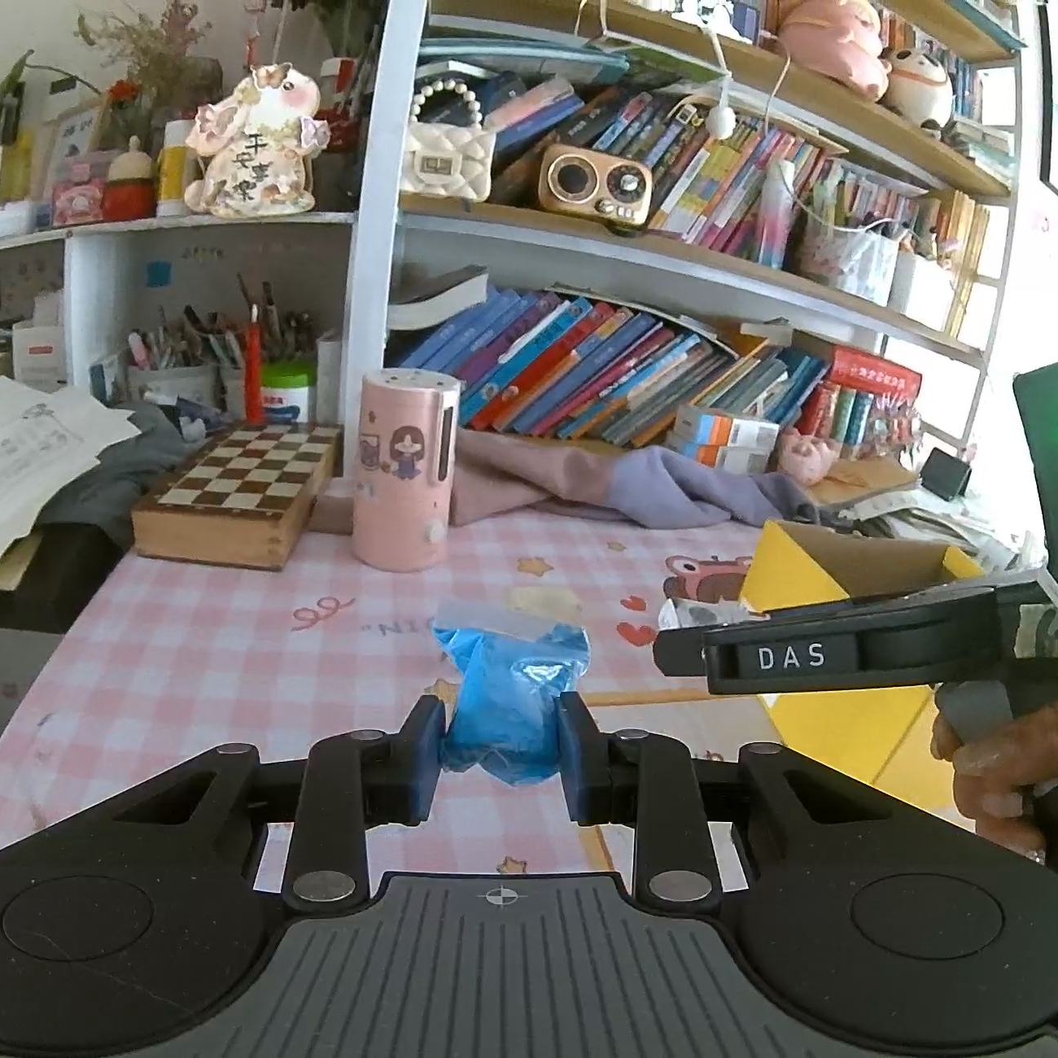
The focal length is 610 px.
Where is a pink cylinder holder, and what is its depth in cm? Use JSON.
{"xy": [409, 409], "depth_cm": 46.9}
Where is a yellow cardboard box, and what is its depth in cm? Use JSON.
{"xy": [852, 732], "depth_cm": 32.7}
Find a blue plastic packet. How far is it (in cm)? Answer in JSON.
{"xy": [513, 659], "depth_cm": 15.0}
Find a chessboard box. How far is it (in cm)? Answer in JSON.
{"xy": [183, 526], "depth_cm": 48.1}
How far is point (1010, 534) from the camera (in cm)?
65.5
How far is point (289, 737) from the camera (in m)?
0.348
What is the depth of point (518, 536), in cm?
62.9
